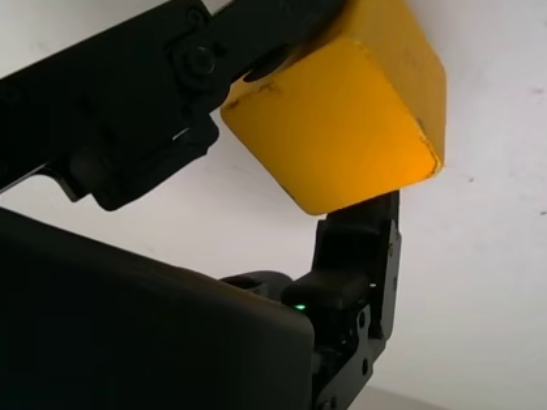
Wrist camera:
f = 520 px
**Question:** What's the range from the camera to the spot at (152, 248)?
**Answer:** Approx. 17.3 inches.

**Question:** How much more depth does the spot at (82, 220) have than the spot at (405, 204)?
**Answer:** Approx. 4.9 inches.

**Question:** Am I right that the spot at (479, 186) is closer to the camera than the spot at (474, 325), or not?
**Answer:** Yes.

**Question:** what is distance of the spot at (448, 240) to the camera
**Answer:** Approx. 12.5 inches.

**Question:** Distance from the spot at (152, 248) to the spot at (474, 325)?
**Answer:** Approx. 11.1 inches.

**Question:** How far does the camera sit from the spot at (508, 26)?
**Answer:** Approx. 6.9 inches.

